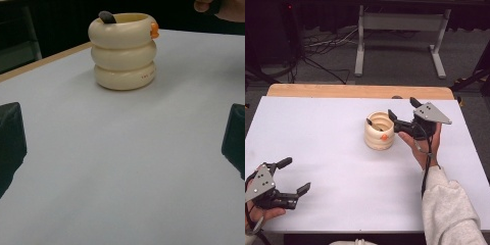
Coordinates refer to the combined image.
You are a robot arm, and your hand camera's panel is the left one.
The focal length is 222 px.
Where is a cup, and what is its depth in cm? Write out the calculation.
Position in the image: (124, 50)
Opposite edges: (91, 50), (155, 53)
Size in pixels = √((155 − 91)² + (53 − 50)²) = 64 px
Actual size ≈ 9.7 cm
Depth = focal length × actual size / size in pixels = 222 × 9.7 / 64 = 33.6 cm
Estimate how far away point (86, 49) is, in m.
0.58
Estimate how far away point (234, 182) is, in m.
0.19
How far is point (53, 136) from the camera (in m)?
0.27
